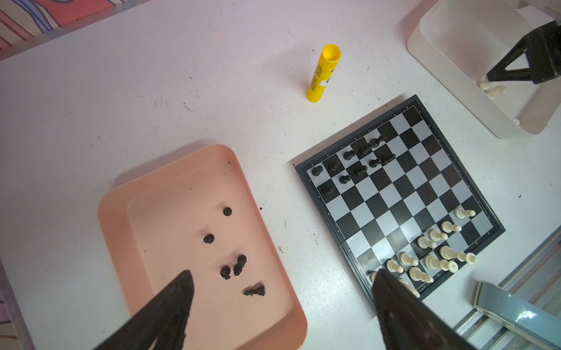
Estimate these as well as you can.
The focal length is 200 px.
With respect to the picture, does the board at (394,202) head down or up to reach the yellow glue stick at (330,56)?
Answer:
Up
Should the yellow glue stick at (330,56) go down or up in the frame in order to reach the pink tray at (158,214)?
Answer:
Down
In the frame, is the yellow glue stick at (330,56) to the right or to the left of the pink tray at (158,214)?
Answer:
Right
Which direction, right or left, gets the board at (394,202) over to the pink tray at (158,214)?
Answer:
Left
